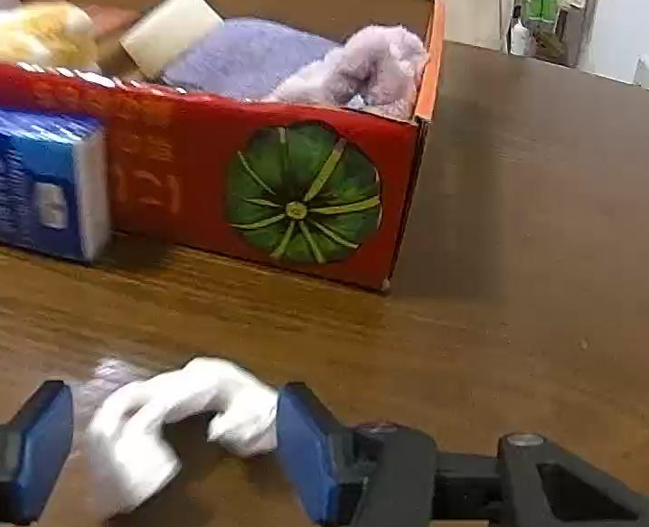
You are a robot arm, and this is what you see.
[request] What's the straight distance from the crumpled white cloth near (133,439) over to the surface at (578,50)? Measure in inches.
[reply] 79.2 in.
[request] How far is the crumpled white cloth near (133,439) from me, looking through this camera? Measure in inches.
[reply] 6.2 in.
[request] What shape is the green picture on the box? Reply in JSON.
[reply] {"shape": "round"}
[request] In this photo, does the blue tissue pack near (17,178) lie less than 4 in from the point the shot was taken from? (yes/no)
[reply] No.
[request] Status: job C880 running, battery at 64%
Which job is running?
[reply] Job C880
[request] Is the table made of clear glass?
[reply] No, the table has a brown wood-look surface.
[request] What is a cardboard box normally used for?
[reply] Storing or carrying things
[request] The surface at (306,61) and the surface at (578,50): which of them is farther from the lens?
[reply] The surface at (578,50).
